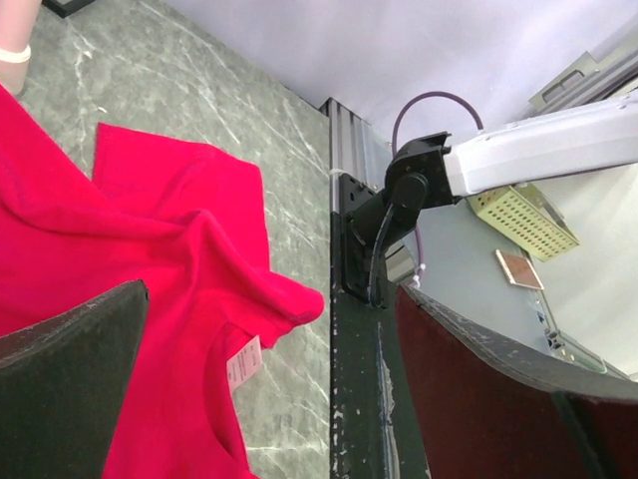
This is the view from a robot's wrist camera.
Determine whether the point at [247, 389] is located at a distance greater than 0.2 m from the camera.
Yes.
Estimate the camera's range to the point at [54, 47]. Use metres.
About 0.391 m.
Distance, the point at [582, 151] to the point at [54, 47]? Use metres.
About 0.502 m.
Give me the direct distance from the point at [247, 389] to the point at [242, 425]. Use metres.
About 0.028 m.
What depth does the camera see the point at [433, 311] at? Use metres.
About 0.115 m.
farther from camera: the point at [582, 151] than the point at [27, 51]?
Yes.
